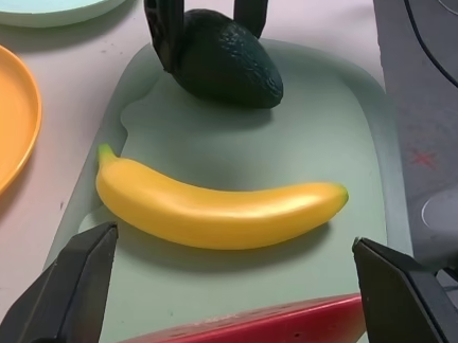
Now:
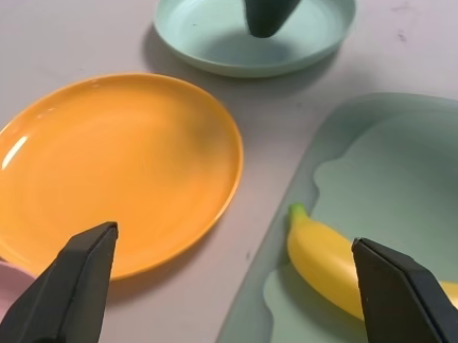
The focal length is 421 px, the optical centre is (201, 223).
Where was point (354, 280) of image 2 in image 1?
[158, 203]
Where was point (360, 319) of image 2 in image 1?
[173, 241]
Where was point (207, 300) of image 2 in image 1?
[19, 255]
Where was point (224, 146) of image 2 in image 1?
[22, 97]
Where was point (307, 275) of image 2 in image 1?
[116, 209]
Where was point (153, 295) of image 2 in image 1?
out of view
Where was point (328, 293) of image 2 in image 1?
[138, 222]
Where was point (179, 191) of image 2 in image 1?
out of view
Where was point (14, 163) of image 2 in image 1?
out of view
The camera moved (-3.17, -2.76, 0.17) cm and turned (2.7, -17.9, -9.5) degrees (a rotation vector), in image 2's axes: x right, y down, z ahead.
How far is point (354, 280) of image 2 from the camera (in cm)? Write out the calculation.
Match in image 1: (158, 203)
Lens distortion: small
Corrected for the turn = (158, 203) rotated by (-2.7, 17.9, 9.5) degrees = (293, 227)
Disparity in x = 293 - 354 = -61 px
Pixels from centre = 293 - 201 = 92 px
Depth = (focal length * move right - pixels from centre * move ahead) / disparity = (421 * (-3.17) - 92 * 0.17) / (-61) = (-1334.57 - 15.64) / (-61) = -1350.21 / (-61) = 22.1 cm
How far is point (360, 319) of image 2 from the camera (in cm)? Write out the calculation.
Match in image 1: (173, 241)
Lens distortion: small
Corrected for the turn = (173, 241) rotated by (-2.7, 17.9, 9.5) degrees = (302, 268)
Disparity in x = 302 - 360 = -58 px
Pixels from centre = 302 - 201 = 101 px
Depth = (focal length * move right - pixels from centre * move ahead) / disparity = (421 * (-3.17) - 101 * 0.17) / (-58) = (-1334.57 - 17.17) / (-58) = -1351.74 / (-58) = 23.3 cm
